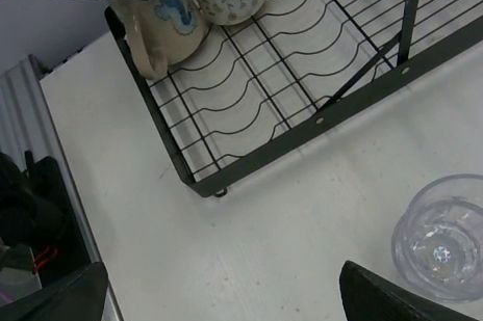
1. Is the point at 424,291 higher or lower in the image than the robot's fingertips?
Lower
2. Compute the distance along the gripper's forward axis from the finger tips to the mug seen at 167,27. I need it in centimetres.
About 37.3 centimetres
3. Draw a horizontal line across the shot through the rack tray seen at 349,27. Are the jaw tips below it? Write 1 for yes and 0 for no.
1
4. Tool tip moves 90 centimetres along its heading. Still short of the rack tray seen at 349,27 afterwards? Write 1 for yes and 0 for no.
0
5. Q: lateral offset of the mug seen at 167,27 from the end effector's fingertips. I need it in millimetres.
Left: 65 millimetres
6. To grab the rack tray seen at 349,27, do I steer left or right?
Right
